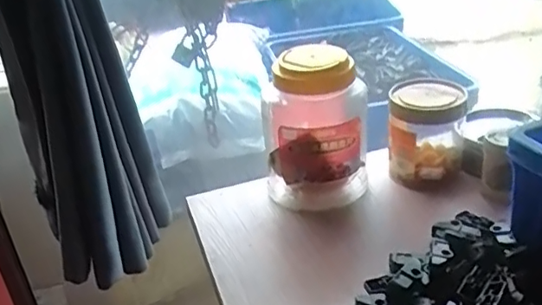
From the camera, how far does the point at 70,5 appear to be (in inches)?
25.50

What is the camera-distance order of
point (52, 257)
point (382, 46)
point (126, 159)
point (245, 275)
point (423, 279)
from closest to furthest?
point (423, 279), point (245, 275), point (126, 159), point (52, 257), point (382, 46)

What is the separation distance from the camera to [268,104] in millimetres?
633

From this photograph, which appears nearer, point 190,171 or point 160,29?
point 160,29

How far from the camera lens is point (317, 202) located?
64.9cm

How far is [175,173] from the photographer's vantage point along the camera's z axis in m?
1.17

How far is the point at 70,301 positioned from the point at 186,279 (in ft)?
1.03

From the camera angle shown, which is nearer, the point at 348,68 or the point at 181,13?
the point at 348,68

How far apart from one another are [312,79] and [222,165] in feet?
2.22

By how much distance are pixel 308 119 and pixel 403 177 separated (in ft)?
0.45

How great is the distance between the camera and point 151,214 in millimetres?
776

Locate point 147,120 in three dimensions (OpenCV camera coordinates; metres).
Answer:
(-0.263, -0.069, 1.193)

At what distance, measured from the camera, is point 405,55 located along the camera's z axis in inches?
62.13

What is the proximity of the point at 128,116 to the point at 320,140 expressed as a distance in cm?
29.6

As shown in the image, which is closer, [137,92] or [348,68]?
[348,68]

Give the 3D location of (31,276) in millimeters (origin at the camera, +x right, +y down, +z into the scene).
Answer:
(-465, 242, 1087)

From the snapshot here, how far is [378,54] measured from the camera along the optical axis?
5.388 feet

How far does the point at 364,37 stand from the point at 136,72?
0.86 meters

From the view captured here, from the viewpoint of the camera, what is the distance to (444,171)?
64.8cm

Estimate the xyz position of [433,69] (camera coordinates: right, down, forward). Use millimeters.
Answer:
(435, -222, 1498)

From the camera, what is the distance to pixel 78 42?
661 millimetres

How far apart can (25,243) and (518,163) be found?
91.4cm

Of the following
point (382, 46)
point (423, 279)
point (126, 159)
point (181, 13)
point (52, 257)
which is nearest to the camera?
point (423, 279)
